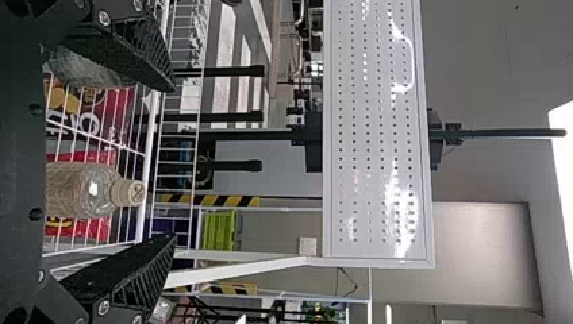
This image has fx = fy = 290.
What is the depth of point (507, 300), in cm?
188.5
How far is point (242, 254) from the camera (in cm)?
52.1
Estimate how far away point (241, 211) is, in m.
2.187
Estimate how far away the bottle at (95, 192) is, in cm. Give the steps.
Physical size ≈ 5.8 cm
Edges: (95, 164), (95, 216)
Size in the image = 216 - 164 = 52 px
Depth = focal length × physical size / size in the image = 290 × 5.8 / 52 = 32.3 cm
